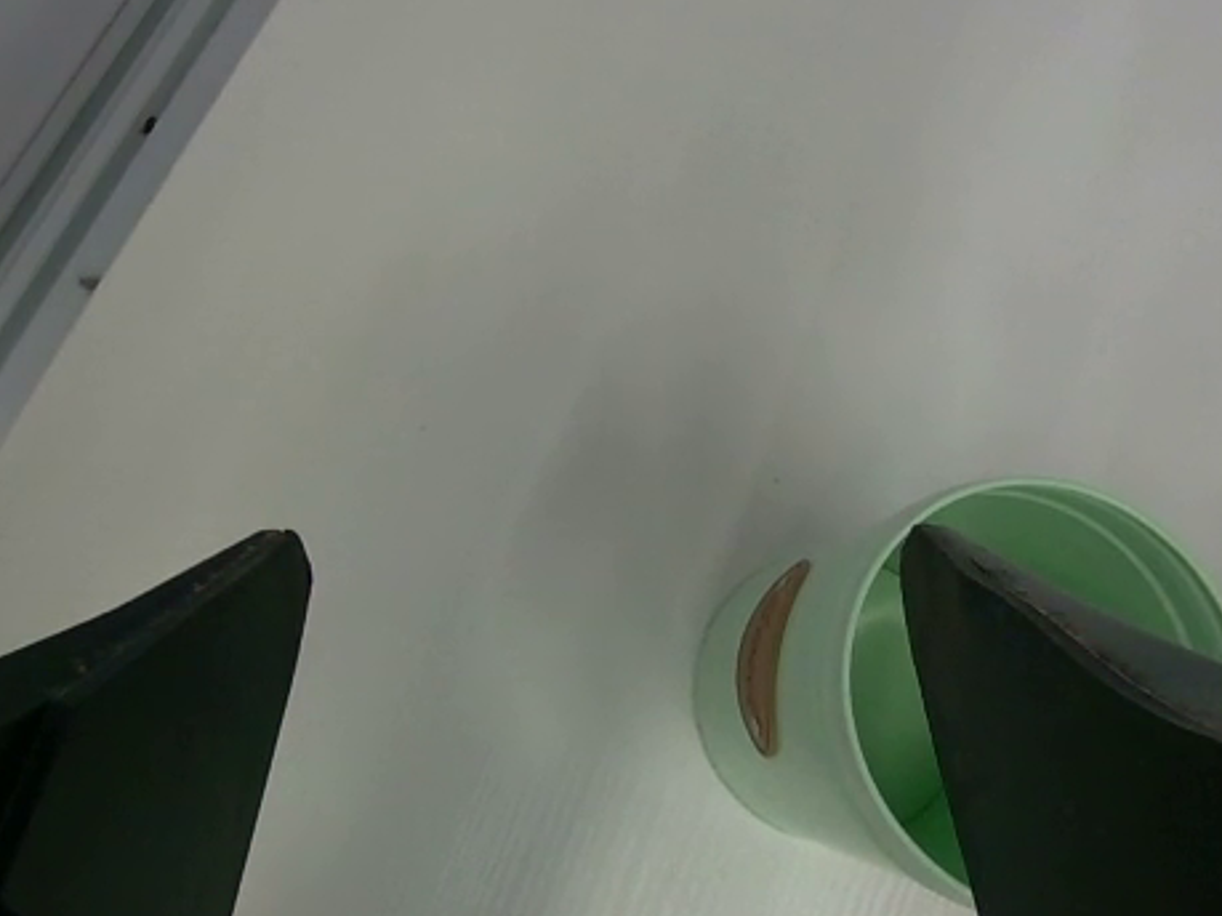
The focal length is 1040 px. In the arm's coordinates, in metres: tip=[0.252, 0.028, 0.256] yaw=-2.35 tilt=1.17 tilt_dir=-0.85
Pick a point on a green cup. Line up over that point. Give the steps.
Green cup: pixel (808, 701)
Spot straight below the gripper: (508, 668)
Error right in the image ≈ 0.068 m
Error up in the image ≈ -0.015 m
Image right, in the arm's axes = (cos(yaw), sin(yaw)) = (cos(-2.35), sin(-2.35)) = (-0.703, -0.711)
Image up, in the arm's axes = (-sin(yaw), cos(yaw)) = (0.711, -0.703)
Move = error right × image right + error up × image up = 0.068 × (-0.703, -0.711) + (-0.015) × (0.711, -0.703) = (-0.058, -0.038) m
New position = tip + move = (0.252, 0.028) + (-0.058, -0.038) = (0.194, -0.010) m
Length of the move = √((-0.058)² + (-0.038)²) = 0.069 m
Lined up before moving (within 0.02 m)? 0.069 ≥ 0.02, so no
